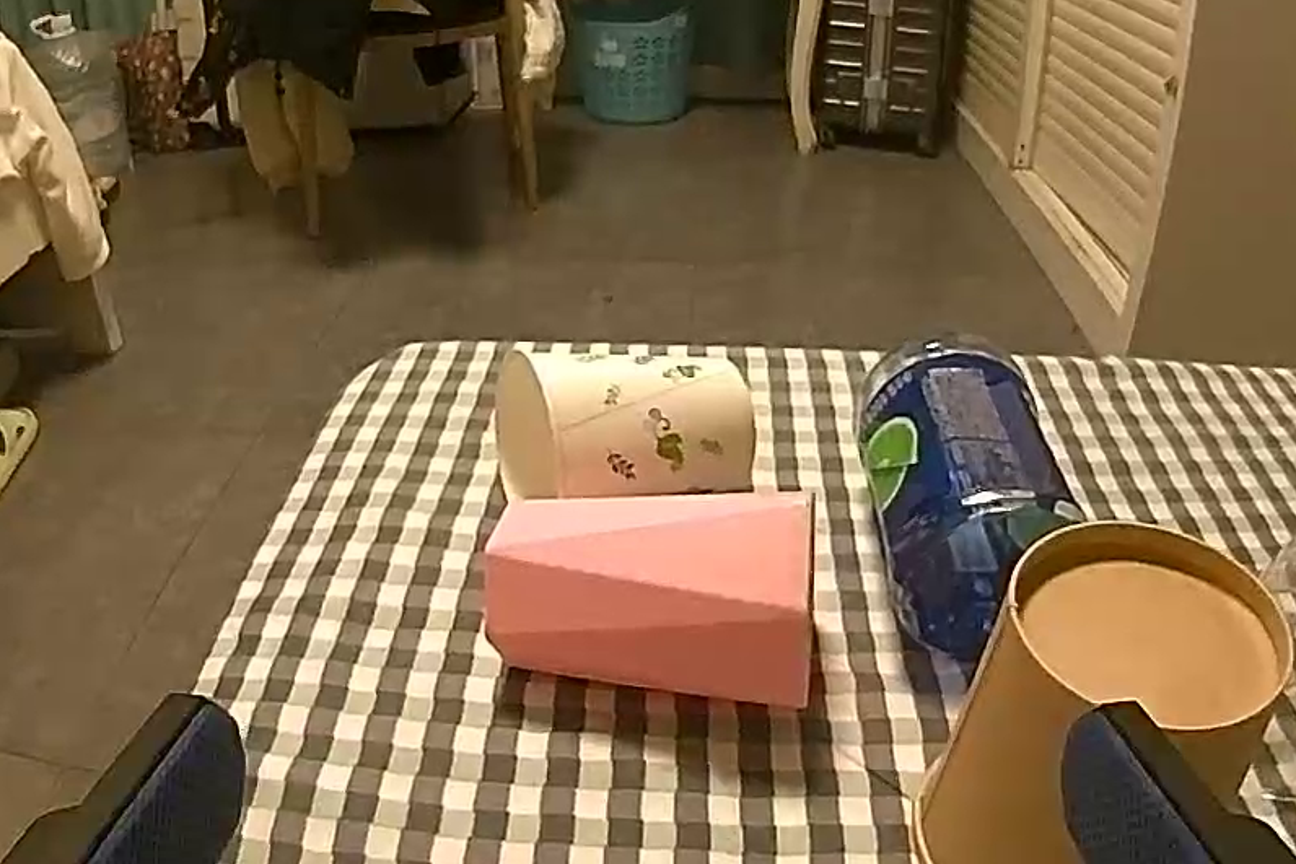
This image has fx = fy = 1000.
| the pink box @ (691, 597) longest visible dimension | 9.3 centimetres. |
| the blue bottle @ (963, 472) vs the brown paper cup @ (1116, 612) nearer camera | The brown paper cup. |
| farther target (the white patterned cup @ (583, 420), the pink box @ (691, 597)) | The white patterned cup. |
